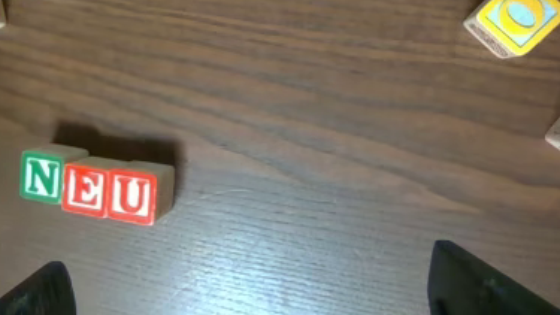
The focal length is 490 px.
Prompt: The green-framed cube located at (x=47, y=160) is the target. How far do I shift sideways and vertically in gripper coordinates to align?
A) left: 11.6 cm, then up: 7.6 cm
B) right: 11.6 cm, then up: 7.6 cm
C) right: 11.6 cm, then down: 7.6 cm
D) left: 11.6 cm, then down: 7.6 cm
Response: D

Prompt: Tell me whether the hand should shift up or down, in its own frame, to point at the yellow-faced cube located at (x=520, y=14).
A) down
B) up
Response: B

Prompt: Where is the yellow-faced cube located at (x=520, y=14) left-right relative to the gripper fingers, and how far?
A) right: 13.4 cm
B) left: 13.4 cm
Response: A

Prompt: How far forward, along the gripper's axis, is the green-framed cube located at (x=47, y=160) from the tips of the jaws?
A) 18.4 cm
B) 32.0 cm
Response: A

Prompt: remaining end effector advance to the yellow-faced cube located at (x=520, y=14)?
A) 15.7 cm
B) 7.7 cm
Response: A

